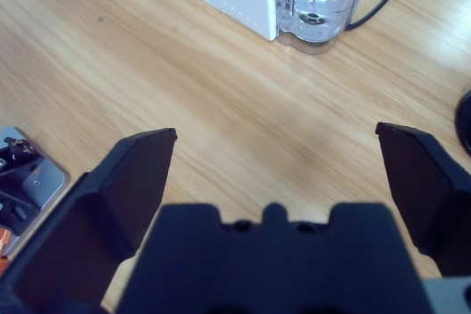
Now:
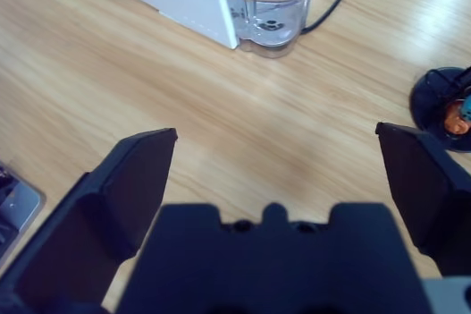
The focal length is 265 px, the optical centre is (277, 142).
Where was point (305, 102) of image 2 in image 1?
[341, 104]
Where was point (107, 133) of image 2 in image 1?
[135, 117]
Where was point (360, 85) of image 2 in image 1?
[402, 91]
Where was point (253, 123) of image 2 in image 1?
[285, 122]
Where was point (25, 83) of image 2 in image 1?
[55, 57]
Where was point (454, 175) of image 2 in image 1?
on the gripper
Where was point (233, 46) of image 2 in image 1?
[272, 37]
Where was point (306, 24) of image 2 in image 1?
[352, 20]
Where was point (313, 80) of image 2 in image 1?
[352, 82]
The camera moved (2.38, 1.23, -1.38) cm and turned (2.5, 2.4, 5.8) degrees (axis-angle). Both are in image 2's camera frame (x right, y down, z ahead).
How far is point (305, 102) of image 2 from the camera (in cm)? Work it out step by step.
Same point in image 1: (341, 104)
Lens distortion: small
With the camera's turn undone = (341, 104) rotated by (-2.5, -2.4, -5.8) degrees = (326, 110)
Shift in x = 326 − 305 = 21 px
Pixels from centre = 326 − 277 = 49 px
Depth = (focal length × move right − pixels from centre × move ahead) / shift = (265 × 2.38 − 49 × (-1.38)) / 21 = (630.7 − (-67.62)) / 21 = 698.32 / 21 = 33.3 cm
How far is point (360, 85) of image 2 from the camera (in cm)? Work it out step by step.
Same point in image 1: (402, 91)
Lens distortion: small
With the camera's turn undone = (402, 91) rotated by (-2.5, -2.4, -5.8) degrees = (383, 92)
Shift in x = 383 − 360 = 23 px
Pixels from centre = 383 − 277 = 106 px
Depth = (focal length × move right − pixels from centre × move ahead) / shift = (265 × 2.38 − 106 × (-1.38)) / 23 = (630.7 − (-146.28)) / 23 = 776.98 / 23 = 33.8 cm
